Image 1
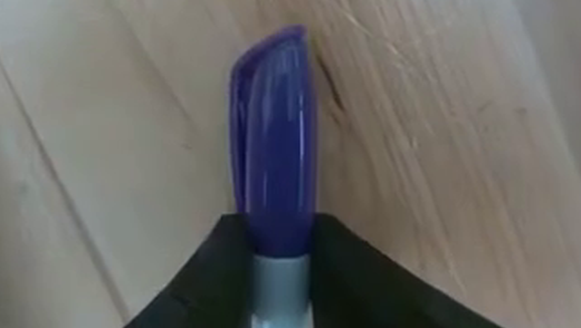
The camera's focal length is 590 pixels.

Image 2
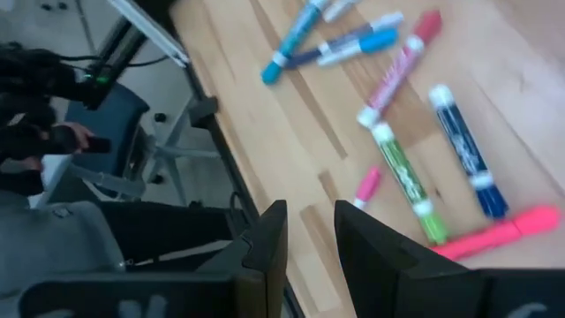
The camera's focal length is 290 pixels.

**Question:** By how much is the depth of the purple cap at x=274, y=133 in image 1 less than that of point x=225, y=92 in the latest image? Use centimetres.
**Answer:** 31.0 cm

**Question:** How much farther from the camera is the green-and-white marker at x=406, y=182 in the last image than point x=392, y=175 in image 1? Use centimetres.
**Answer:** 15.8 cm

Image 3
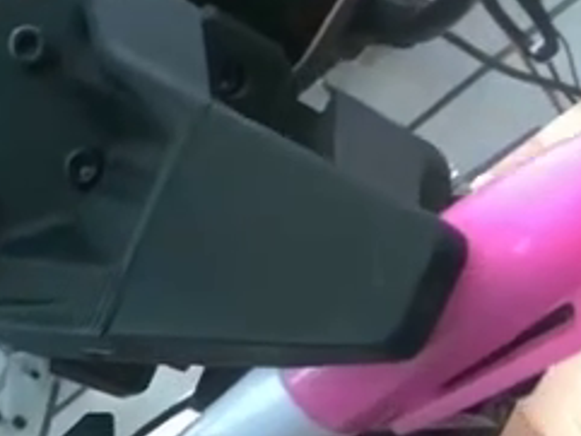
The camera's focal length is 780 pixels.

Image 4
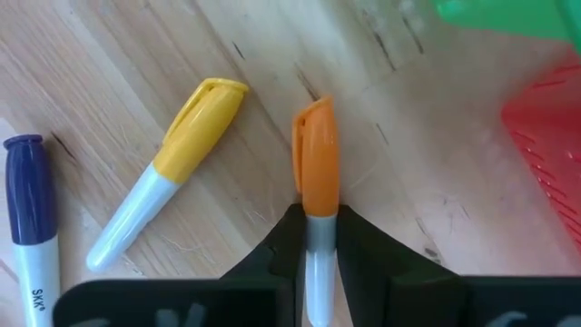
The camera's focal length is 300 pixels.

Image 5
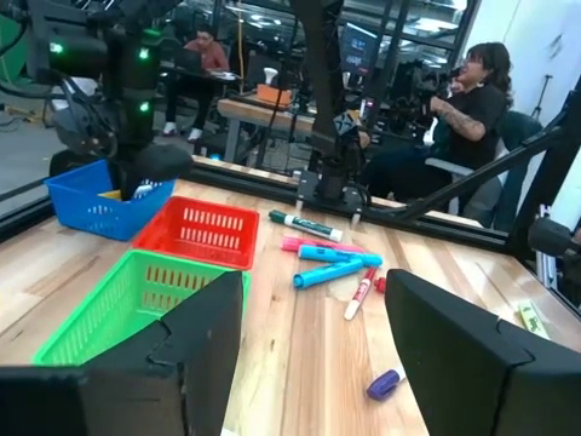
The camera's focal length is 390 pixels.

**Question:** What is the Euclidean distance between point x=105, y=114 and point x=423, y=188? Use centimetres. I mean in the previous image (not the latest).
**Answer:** 10.5 cm

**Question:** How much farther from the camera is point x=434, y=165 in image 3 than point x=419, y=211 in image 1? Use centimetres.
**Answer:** 4.4 cm

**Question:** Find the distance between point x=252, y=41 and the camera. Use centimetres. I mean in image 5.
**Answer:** 381.0 cm

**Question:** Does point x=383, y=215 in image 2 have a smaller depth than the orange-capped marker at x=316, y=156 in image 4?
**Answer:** no

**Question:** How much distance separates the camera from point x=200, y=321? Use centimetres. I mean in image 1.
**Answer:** 6.6 cm

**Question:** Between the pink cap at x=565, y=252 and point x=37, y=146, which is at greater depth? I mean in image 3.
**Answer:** point x=37, y=146

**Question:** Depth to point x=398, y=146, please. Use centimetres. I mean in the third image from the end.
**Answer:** 14.6 cm

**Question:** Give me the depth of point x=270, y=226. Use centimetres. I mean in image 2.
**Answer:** 8.1 cm

